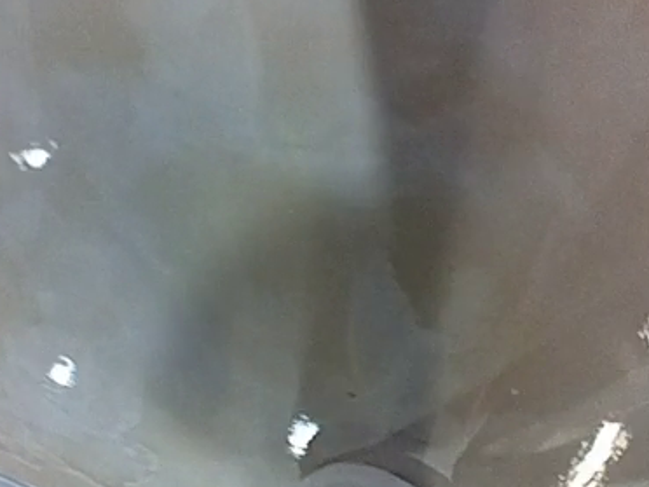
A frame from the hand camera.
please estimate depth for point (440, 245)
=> 7.5 centimeters.
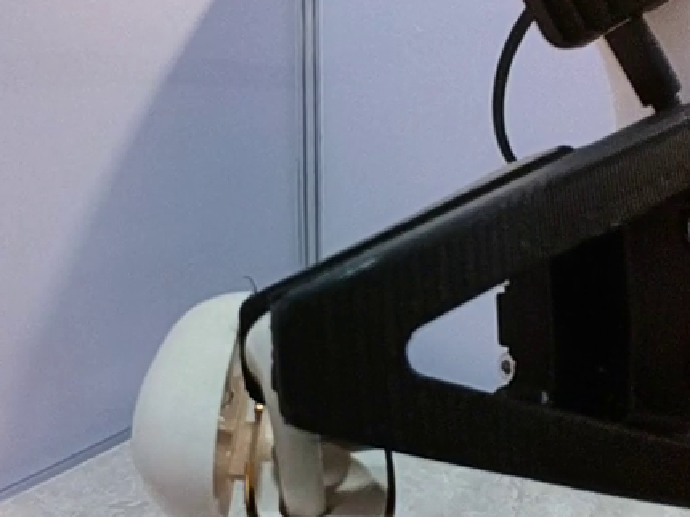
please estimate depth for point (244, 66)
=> 84.1 centimeters.
